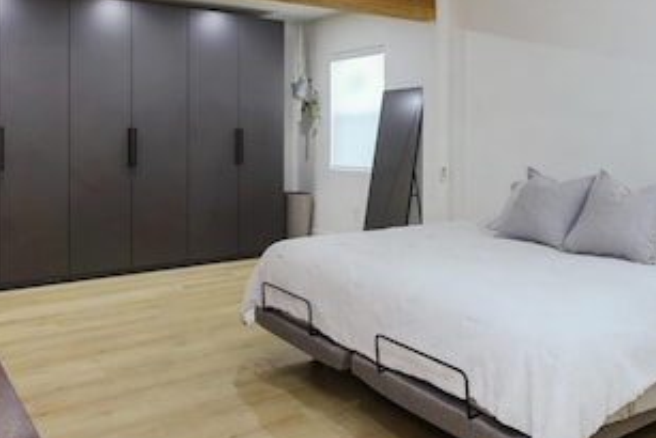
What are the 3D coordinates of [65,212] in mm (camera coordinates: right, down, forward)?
(-2160, -83, 5487)

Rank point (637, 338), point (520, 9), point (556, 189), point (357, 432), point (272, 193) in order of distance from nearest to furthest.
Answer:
point (637, 338)
point (357, 432)
point (556, 189)
point (520, 9)
point (272, 193)

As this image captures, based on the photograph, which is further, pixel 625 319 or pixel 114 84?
pixel 114 84

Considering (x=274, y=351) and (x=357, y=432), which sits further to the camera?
(x=274, y=351)

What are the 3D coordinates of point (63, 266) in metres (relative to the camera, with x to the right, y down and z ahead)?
(-2.17, 0.36, 5.54)

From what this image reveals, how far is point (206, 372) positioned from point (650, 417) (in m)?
2.18

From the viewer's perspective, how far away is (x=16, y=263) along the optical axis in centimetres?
535

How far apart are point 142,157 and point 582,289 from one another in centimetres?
430

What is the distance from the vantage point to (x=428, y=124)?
5.19m

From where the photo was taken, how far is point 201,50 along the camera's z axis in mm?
5855

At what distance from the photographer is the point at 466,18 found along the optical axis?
4.85 m

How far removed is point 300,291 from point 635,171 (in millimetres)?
2180

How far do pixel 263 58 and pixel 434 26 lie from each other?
187 cm

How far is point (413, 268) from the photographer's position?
2825 mm

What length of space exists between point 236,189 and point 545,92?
125 inches

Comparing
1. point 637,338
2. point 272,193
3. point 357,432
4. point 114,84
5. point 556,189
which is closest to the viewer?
point 637,338

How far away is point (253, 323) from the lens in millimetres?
3963

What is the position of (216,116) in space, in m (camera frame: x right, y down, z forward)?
(-1.04, -0.99, 6.04)

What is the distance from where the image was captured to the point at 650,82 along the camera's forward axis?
3.63m

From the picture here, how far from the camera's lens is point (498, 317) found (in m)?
2.21

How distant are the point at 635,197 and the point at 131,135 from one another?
4170 mm

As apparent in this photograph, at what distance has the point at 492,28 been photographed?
15.2 ft
